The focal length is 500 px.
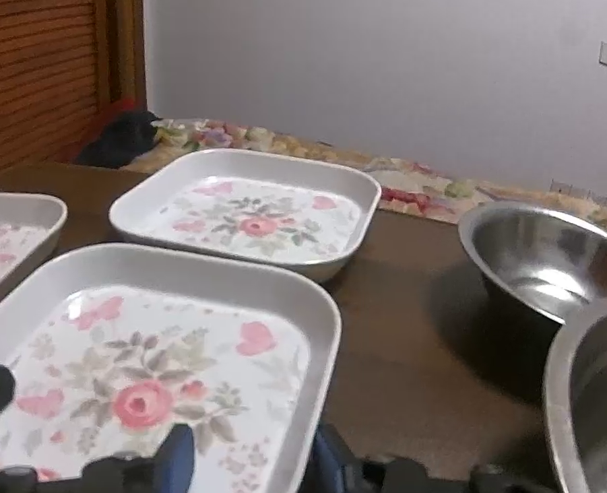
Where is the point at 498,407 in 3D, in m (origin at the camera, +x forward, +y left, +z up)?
(0.200, -0.088, -0.068)

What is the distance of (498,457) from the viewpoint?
0.575 ft

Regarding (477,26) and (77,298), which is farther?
(477,26)

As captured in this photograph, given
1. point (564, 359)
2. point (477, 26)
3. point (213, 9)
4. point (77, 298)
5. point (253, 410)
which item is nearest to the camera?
point (564, 359)

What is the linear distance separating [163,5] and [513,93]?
1.510 m

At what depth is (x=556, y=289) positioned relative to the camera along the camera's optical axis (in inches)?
11.04

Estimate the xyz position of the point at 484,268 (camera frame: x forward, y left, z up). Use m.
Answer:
(0.221, -0.084, -0.008)

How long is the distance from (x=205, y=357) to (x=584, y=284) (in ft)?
0.771

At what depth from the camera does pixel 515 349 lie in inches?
9.32

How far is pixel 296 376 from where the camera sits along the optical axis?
0.174 meters

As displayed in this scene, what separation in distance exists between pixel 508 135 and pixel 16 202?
6.192 ft

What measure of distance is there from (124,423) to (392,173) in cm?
112.3

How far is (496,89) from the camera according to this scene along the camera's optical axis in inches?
69.80

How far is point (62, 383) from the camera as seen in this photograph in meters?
0.162

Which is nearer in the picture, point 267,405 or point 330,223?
point 267,405

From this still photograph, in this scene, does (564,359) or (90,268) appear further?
(90,268)

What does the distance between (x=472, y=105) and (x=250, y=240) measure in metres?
1.777

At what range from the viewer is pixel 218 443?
146 mm

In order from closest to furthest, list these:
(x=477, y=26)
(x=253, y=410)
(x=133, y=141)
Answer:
(x=253, y=410)
(x=133, y=141)
(x=477, y=26)

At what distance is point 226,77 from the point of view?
207.5 cm

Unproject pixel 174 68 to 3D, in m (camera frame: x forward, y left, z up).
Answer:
(2.123, 0.562, 0.827)

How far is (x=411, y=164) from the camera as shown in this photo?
1274mm

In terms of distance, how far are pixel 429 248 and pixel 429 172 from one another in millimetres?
977
